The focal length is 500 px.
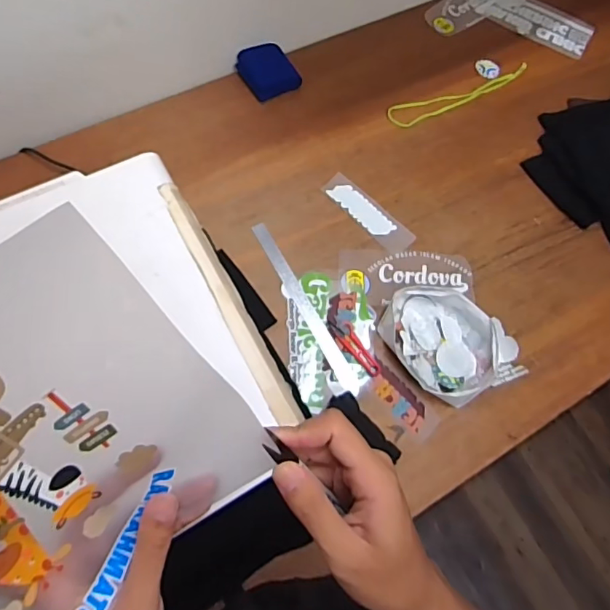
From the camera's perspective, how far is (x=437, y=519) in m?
1.54

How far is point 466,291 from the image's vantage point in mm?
916

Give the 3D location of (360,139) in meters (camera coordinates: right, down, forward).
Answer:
(0.115, -0.354, 1.021)

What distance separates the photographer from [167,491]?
313mm

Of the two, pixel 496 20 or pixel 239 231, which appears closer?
pixel 239 231

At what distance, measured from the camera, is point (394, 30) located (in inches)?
44.24

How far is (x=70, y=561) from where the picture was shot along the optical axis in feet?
0.96

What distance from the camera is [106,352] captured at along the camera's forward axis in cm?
25.7

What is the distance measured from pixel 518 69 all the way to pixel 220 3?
69.9cm

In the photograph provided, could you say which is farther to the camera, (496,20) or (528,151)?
(496,20)

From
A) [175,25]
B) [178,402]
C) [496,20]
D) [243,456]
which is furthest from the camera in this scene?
[496,20]

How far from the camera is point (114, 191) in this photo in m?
0.73

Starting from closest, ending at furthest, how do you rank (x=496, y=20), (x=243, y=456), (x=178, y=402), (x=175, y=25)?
(x=178, y=402) → (x=243, y=456) → (x=175, y=25) → (x=496, y=20)

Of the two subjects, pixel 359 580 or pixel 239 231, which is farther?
pixel 239 231

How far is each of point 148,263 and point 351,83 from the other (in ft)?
2.14

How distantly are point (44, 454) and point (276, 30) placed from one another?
102.1cm

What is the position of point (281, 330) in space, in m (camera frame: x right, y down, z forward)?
(-0.043, 0.036, 0.878)

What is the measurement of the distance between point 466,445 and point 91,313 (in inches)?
28.27

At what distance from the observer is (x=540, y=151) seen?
1.05 metres

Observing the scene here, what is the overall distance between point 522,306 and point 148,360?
2.658ft

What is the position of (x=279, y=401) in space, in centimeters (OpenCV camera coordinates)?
(-3.5, 11.7, 67.1)

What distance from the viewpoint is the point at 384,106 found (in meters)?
1.05

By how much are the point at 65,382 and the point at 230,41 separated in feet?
3.15
